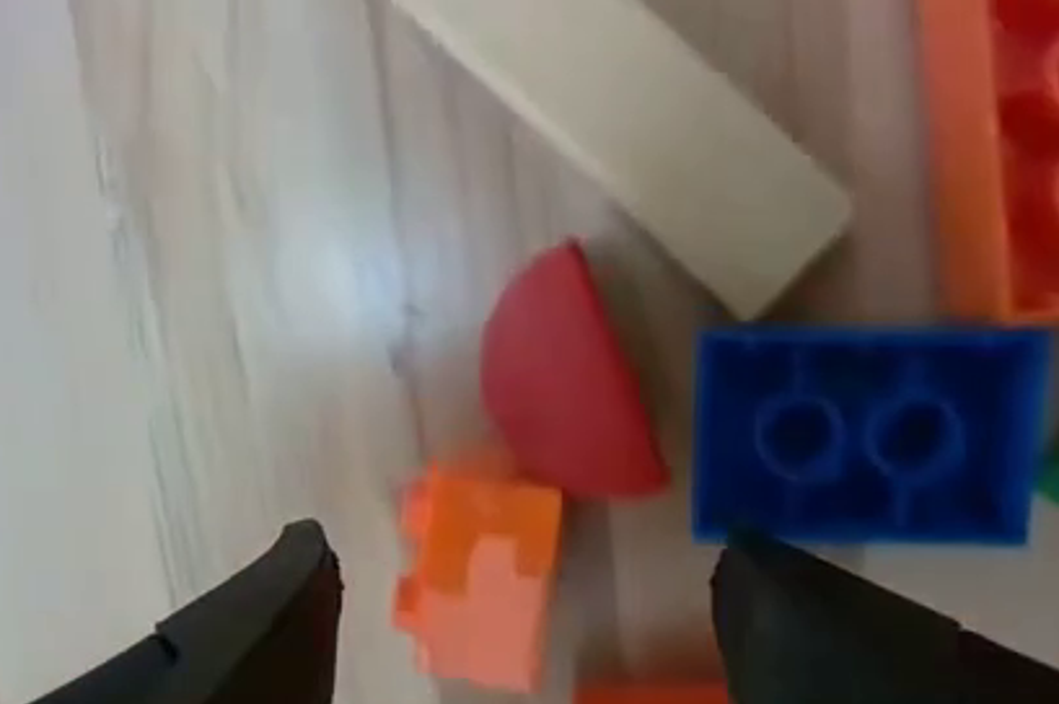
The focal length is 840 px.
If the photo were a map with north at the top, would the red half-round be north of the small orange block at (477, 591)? Yes
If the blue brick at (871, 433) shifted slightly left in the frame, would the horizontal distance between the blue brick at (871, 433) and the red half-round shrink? Yes
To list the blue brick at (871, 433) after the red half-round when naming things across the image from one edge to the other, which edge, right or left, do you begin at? Left
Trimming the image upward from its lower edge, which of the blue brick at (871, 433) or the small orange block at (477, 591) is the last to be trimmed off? The blue brick
